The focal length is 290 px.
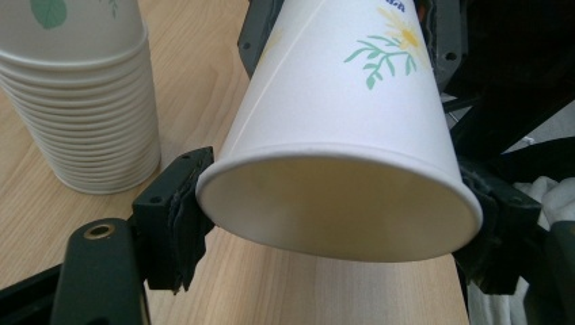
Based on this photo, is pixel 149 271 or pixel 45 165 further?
pixel 45 165

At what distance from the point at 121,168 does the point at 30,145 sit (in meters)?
0.085

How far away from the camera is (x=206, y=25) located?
0.370m

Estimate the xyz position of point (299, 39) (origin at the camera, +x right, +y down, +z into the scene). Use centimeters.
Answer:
(0.3, -2.8, 6.8)

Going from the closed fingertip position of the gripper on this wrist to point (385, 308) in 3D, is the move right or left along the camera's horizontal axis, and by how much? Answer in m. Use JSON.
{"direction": "right", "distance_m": 0.057}

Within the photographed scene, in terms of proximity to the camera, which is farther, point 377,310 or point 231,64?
point 231,64

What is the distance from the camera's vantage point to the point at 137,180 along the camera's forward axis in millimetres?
208

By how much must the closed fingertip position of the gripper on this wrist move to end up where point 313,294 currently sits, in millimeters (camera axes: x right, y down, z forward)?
(8, 81, 80)

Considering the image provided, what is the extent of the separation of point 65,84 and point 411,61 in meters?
0.145

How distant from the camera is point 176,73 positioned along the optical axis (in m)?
0.298

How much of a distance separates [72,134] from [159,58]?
0.587ft

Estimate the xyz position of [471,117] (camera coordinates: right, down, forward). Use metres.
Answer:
(0.261, -0.063, 0.411)

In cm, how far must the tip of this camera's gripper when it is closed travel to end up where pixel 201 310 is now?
11.7

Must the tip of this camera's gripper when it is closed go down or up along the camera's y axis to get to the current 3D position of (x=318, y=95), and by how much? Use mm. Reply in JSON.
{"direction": "up", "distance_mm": 19}

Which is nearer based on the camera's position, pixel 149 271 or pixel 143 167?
pixel 149 271

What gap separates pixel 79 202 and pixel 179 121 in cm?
10.1

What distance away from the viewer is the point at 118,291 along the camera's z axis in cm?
5.0

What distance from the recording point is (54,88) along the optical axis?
0.436 ft

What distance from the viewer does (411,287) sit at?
0.213 m

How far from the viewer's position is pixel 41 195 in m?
0.191

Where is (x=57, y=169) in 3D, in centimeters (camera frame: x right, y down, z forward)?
(-14.7, 0.5, 18.8)

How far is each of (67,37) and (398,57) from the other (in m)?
0.131

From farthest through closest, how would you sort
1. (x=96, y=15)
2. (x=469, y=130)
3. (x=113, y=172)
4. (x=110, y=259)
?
1. (x=469, y=130)
2. (x=113, y=172)
3. (x=96, y=15)
4. (x=110, y=259)

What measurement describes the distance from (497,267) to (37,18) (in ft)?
0.572

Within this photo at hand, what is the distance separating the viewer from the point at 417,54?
0.224 ft

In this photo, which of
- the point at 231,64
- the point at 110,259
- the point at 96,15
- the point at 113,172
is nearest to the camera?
the point at 110,259

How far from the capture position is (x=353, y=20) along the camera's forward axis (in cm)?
6.7
